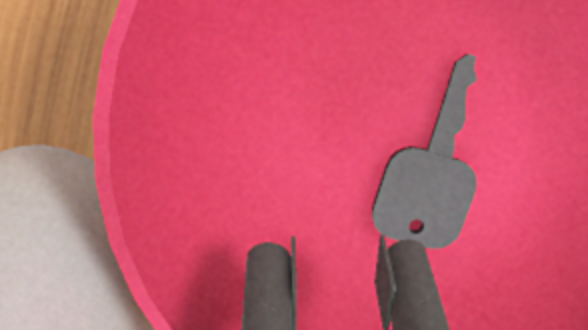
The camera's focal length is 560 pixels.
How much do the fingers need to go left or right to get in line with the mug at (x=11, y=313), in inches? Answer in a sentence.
With respect to the gripper tips, the lateral displacement of the mug at (x=11, y=313) is 2.1 in left.

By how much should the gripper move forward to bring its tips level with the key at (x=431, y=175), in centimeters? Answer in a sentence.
Looking down the gripper's axis, the fingertips are behind the key at (x=431, y=175) by 2.9 cm.

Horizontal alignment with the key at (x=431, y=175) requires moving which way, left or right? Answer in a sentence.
In this image, the key at (x=431, y=175) sits on the gripper's right.

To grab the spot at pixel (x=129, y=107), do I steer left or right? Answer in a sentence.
Relative to the end effector, the spot at pixel (x=129, y=107) falls on the left.

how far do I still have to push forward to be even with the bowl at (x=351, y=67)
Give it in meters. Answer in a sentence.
Moving straight along its axis, the tool tip reaches the level of the bowl at (x=351, y=67) after 0.041 m.

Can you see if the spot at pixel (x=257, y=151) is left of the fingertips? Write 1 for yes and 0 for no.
1

